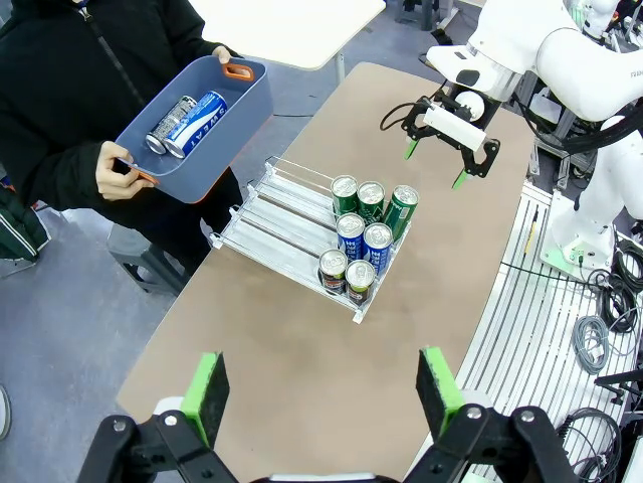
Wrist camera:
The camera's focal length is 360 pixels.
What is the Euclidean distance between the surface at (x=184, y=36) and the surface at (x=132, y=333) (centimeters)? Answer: 149.2 cm
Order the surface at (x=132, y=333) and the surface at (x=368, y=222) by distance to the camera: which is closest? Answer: the surface at (x=368, y=222)
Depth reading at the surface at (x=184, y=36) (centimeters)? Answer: 69.5 cm
